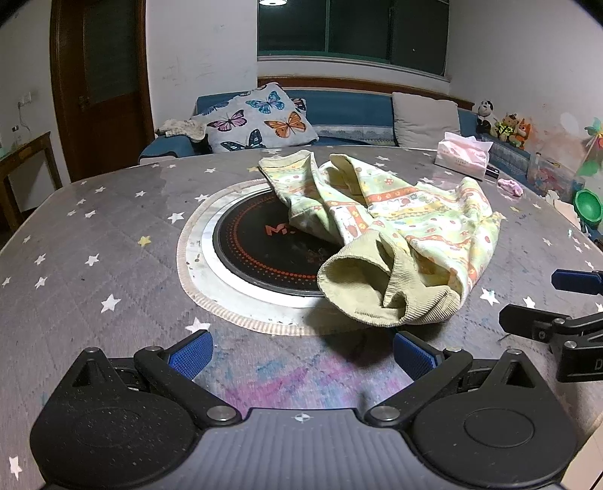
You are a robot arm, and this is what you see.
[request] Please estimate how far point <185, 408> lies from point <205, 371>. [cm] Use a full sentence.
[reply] The 3D distance between point <185, 408> and point <205, 371> comes to 14 cm.
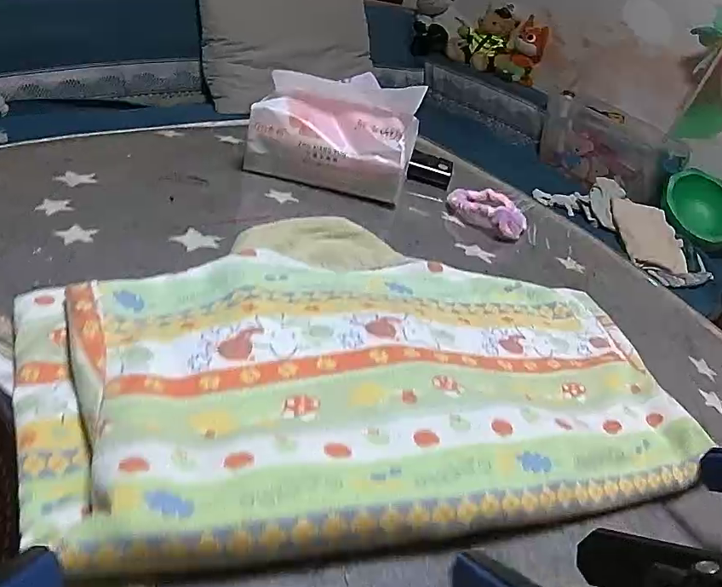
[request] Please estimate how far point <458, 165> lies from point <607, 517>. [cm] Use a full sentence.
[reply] The 3D distance between point <458, 165> and point <607, 517> comes to 43 cm.
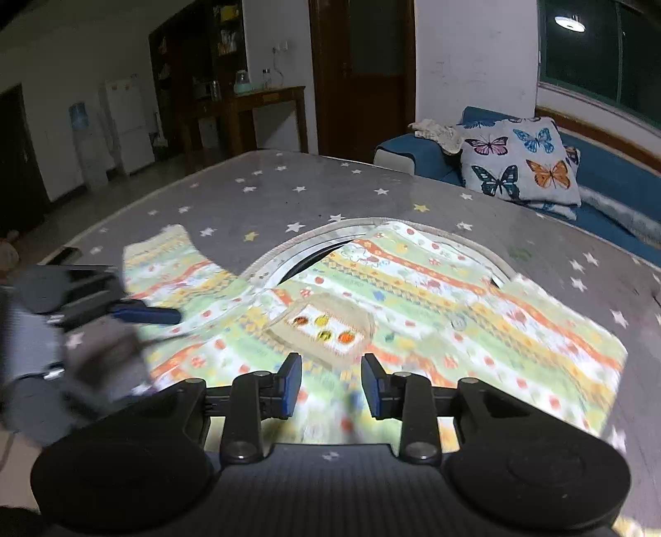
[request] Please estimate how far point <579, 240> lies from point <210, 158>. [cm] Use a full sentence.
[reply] The 3D distance between point <579, 240> and point <210, 158> comes to 390 cm.
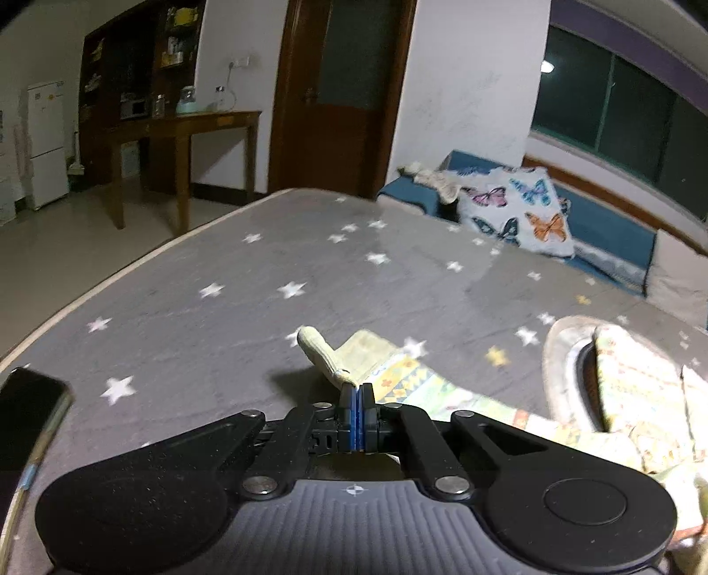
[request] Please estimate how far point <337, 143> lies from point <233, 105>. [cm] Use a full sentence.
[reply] The 3D distance between point <337, 143> and point <233, 105> comes to 89 cm.
